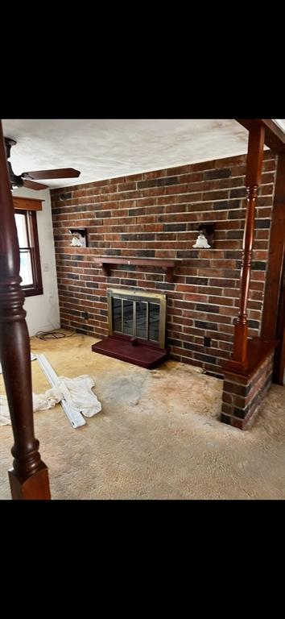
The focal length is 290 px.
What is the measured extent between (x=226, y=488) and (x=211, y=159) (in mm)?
2726

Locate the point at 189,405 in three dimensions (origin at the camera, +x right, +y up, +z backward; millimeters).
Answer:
(416, -850, -2576)

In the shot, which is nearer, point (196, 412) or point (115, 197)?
point (196, 412)

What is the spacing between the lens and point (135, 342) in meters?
3.79

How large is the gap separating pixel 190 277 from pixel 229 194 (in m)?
0.91

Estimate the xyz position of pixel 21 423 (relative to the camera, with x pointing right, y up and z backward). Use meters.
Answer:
(-0.36, -0.34, -0.86)

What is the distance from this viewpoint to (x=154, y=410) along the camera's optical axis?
2506mm

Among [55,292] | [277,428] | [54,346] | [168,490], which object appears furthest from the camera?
[55,292]

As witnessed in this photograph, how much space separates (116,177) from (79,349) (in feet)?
7.46

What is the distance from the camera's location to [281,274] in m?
2.63

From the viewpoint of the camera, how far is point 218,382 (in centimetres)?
302

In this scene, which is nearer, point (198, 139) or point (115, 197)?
point (198, 139)

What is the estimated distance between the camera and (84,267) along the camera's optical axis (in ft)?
14.3

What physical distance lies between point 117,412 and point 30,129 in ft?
7.34

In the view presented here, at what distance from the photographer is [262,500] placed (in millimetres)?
1587

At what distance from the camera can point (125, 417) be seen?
7.89 ft

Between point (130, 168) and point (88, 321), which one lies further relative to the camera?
point (88, 321)

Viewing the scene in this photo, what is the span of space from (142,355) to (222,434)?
153 cm

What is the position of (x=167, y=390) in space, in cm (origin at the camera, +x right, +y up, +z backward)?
(24, -79, -284)

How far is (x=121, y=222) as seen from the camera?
12.2 ft

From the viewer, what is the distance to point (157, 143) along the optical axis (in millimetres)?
2363

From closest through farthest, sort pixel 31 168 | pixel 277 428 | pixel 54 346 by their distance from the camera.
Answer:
pixel 277 428 → pixel 31 168 → pixel 54 346

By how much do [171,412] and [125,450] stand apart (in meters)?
0.59
